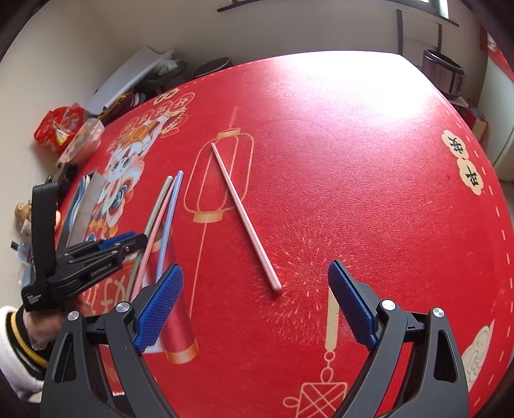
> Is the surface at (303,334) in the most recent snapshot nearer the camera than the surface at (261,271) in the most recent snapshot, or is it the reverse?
the surface at (303,334) in the most recent snapshot
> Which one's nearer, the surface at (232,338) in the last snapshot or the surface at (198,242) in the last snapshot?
the surface at (232,338) in the last snapshot
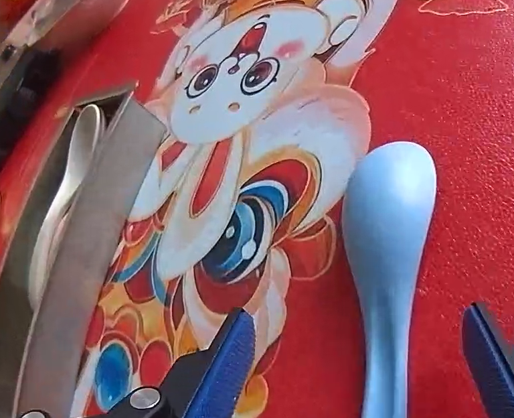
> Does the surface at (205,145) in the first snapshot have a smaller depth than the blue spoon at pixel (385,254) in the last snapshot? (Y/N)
N
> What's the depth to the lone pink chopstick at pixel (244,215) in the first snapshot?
roughly 0.202 m
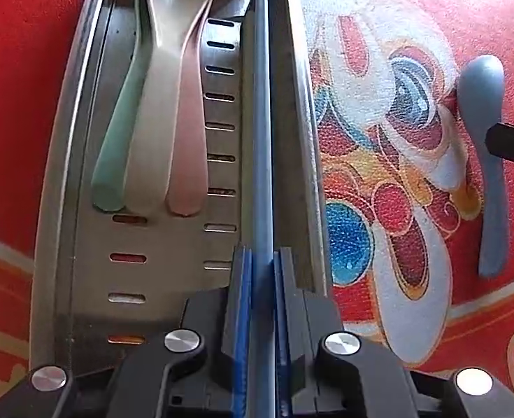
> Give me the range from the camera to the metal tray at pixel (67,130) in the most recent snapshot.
roughly 0.132 m
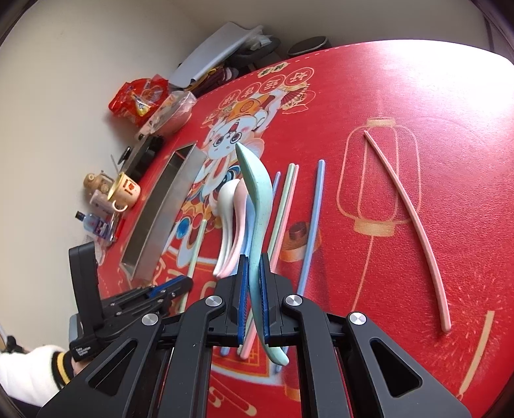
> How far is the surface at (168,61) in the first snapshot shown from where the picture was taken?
roughly 0.797 m
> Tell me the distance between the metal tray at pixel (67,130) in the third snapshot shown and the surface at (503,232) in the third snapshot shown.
roughly 0.220 m
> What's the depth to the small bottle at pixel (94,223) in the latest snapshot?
roughly 0.583 m
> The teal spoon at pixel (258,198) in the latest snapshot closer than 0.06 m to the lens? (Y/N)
N
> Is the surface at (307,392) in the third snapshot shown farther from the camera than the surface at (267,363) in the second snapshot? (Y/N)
N
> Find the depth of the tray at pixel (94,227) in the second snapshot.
roughly 0.231 m
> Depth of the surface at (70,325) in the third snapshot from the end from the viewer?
roughly 0.220 m
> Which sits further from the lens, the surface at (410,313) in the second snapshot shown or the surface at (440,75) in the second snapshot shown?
the surface at (440,75) in the second snapshot shown
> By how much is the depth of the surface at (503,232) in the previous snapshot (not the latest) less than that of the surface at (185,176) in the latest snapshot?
0.146 m
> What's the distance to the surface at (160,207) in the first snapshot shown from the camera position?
roughly 0.259 m
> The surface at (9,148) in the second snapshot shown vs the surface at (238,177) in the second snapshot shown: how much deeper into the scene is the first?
roughly 0.293 m
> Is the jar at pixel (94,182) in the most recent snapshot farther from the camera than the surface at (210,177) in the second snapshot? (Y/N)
Y
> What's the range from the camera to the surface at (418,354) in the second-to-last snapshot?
roughly 0.189 m
